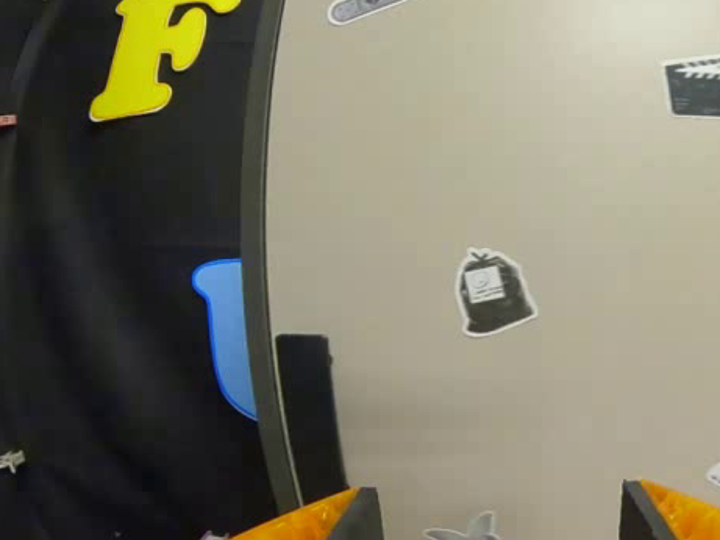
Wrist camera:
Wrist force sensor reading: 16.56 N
From where the camera stands, is the spot at (133, 473) or the black upright handle at (310, 414) closer? The black upright handle at (310, 414)
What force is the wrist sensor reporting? 16.56 N
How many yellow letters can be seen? One
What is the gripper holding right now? Nothing
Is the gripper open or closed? Open
